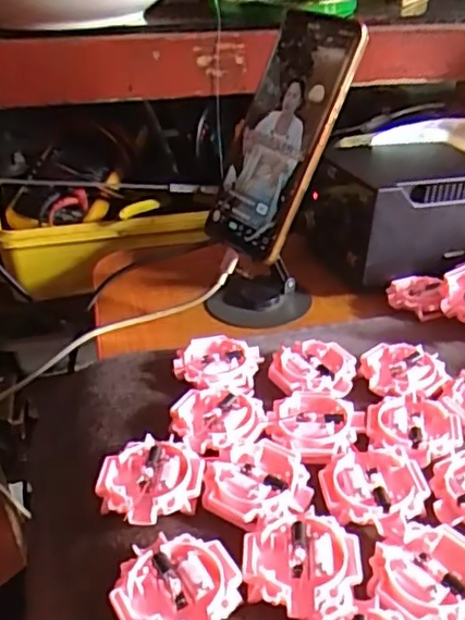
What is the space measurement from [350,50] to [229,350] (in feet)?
0.684

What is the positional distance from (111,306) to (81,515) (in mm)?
232

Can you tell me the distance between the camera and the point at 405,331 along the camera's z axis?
468 millimetres

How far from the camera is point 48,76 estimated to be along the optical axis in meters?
0.532

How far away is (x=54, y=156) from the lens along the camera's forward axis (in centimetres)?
70.6

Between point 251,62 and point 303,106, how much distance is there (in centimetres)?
14.8

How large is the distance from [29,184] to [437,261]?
0.391 metres

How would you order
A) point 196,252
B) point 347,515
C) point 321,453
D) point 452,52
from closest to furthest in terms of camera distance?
point 347,515 < point 321,453 < point 196,252 < point 452,52

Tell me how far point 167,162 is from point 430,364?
0.443 metres

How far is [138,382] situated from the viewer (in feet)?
1.380

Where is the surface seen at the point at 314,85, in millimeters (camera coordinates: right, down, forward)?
(55, -150, 442)

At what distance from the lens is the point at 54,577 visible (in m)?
0.316

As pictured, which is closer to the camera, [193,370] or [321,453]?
[321,453]

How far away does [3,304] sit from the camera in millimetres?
639

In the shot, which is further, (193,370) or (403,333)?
(403,333)

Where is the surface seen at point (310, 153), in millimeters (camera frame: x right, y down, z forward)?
(52, -103, 436)

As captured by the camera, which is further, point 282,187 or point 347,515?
point 282,187

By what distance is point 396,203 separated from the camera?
1.602 feet

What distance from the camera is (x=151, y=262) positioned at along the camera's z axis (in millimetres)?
545

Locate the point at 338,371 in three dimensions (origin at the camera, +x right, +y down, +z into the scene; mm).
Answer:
(66, 39, 402)

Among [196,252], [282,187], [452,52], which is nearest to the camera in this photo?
[282,187]

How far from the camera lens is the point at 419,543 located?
0.290 metres

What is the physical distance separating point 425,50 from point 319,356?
1.123 feet
